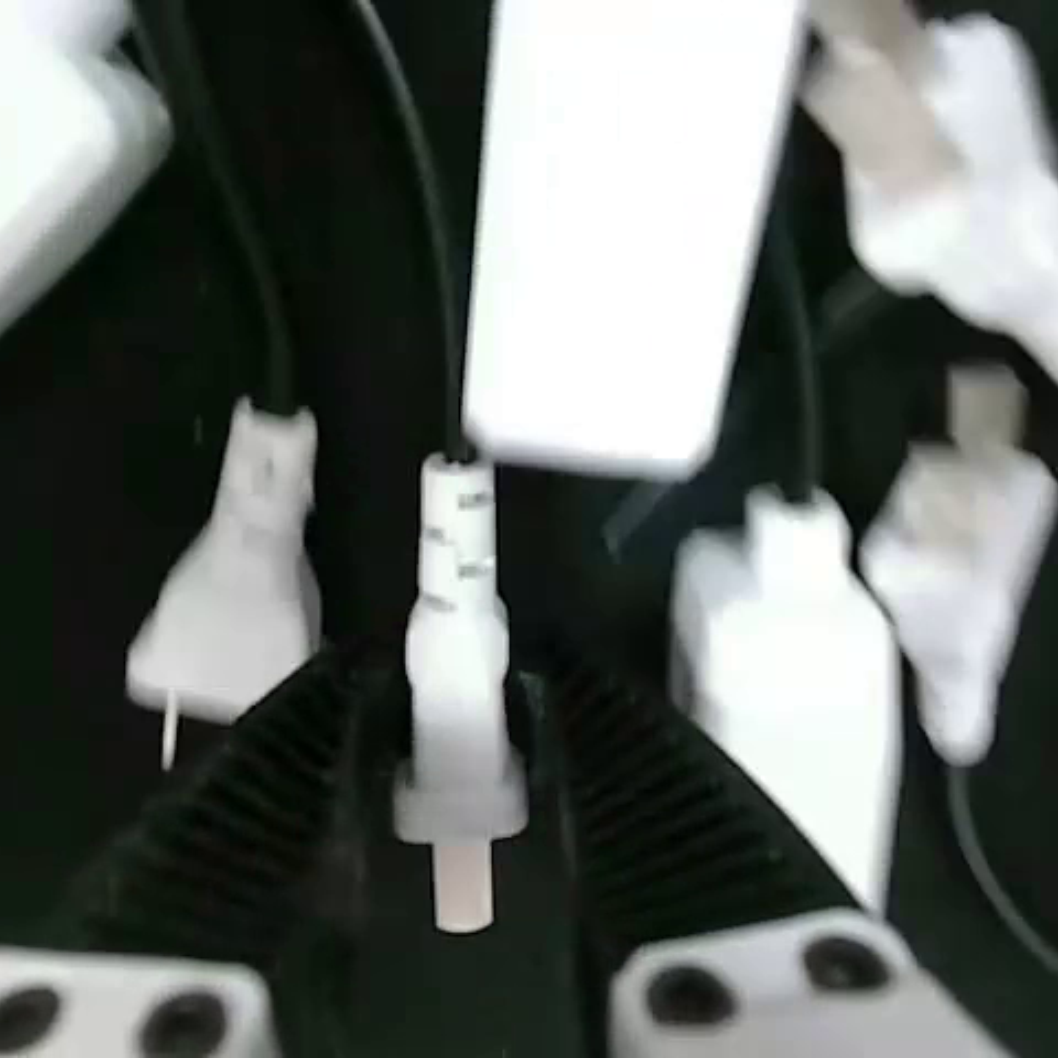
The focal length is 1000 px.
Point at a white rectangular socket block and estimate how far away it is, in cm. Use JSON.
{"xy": [638, 111], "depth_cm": 7.9}
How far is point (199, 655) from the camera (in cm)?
12.7
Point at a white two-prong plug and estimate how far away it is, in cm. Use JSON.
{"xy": [230, 629], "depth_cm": 12.5}
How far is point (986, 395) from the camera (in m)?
0.105
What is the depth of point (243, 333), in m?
0.115
